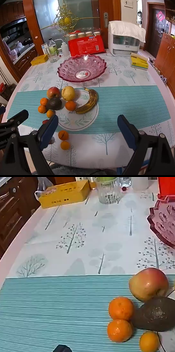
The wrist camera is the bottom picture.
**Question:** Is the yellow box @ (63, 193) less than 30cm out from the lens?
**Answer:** no

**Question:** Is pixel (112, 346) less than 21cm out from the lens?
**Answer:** no

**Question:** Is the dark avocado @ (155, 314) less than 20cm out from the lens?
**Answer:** no

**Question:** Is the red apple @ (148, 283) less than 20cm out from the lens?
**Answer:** no

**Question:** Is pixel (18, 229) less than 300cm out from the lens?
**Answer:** yes

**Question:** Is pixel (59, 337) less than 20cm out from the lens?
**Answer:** no

